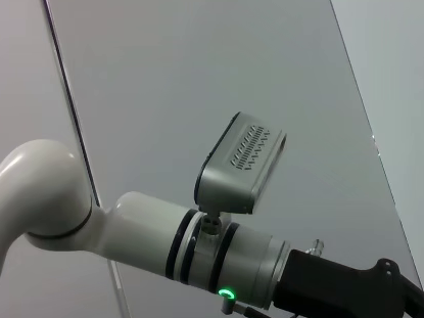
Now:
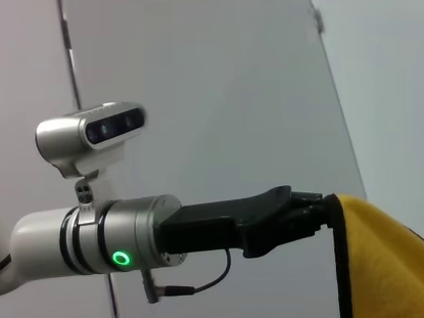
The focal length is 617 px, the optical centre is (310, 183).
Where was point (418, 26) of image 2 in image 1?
out of view
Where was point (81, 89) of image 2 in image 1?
[47, 4]
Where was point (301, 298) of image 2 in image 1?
[298, 215]
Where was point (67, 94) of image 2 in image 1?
[33, 10]
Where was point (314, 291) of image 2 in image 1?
[310, 208]
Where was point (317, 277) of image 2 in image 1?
[313, 194]
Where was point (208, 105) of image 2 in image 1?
[187, 16]
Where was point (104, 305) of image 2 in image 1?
hidden
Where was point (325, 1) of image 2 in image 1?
out of view
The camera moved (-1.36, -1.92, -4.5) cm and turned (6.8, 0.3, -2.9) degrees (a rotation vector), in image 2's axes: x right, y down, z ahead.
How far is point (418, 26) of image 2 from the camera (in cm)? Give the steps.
Match in image 1: out of view, so can't triangulate
Depth ≈ 85.2 cm
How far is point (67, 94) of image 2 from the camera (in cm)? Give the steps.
Match in image 1: (33, 10)
Lens distortion: small
With the camera's turn undone = (33, 10) rotated by (-6.8, -0.3, 2.9) degrees = (44, 73)
Shift in x = 44 - 67 = -23 px
Pixels from centre = 44 - 310 = -266 px
Depth = (focal length * move right - pixels from centre * move ahead) / shift = (617 * (-1.36) - (-266) * (-4.5)) / (-23) = (-839.12 - 1197) / (-23) = -2036.12 / (-23) = 88.5 cm
